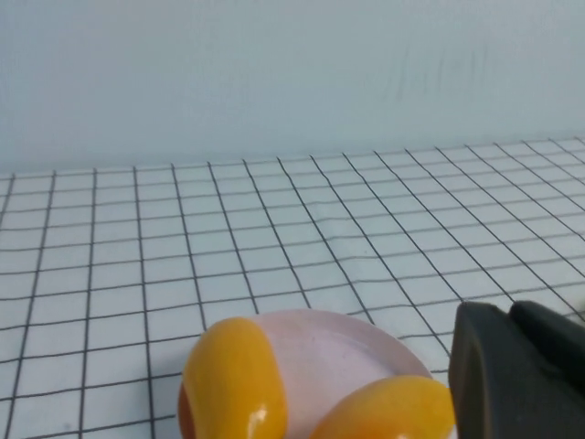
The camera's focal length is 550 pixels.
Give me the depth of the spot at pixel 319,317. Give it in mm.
Approx. 439 mm.
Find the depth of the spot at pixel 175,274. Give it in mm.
Approx. 506 mm.
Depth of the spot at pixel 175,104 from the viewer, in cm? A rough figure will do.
Approx. 65 cm.
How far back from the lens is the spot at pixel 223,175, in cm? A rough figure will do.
Approx. 67 cm.
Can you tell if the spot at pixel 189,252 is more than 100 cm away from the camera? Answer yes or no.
No.
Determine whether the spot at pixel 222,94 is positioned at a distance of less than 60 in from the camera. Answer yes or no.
Yes.
